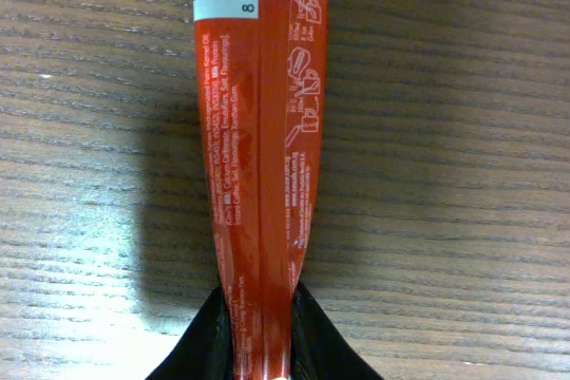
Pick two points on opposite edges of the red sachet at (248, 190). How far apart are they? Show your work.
Real size ≈ 2.5 cm
Endpoints: (209, 190), (315, 190)
Size in pixels = 315 − 209 = 106 px
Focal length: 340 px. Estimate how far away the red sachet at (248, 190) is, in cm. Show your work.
Depth = focal length × real size ÷ size in pixels = 340 × 2.5 ÷ 106 = 8.0 cm
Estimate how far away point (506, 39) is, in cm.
8.4
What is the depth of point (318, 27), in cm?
7.4
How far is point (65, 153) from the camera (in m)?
0.084
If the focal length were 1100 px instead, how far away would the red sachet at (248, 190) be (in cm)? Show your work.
Depth = focal length × real size ÷ size in pixels = 1100 × 2.5 ÷ 106 = 25.9 cm
